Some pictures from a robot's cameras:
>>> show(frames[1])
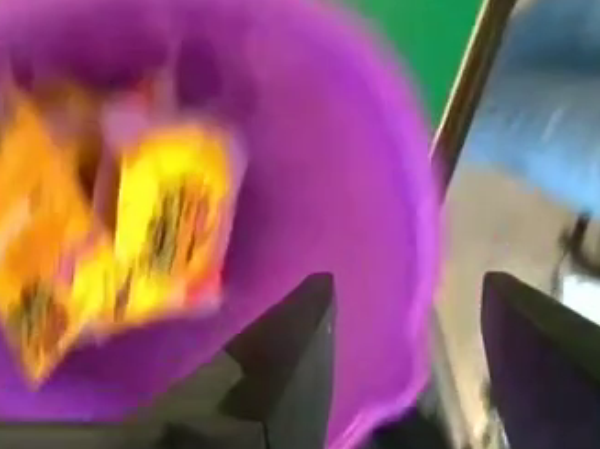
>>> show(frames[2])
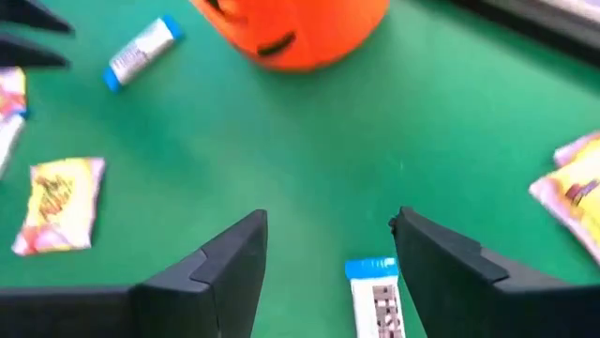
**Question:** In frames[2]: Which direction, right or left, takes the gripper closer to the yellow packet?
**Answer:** Left.

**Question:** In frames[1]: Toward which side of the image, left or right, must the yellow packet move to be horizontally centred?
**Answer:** Right.

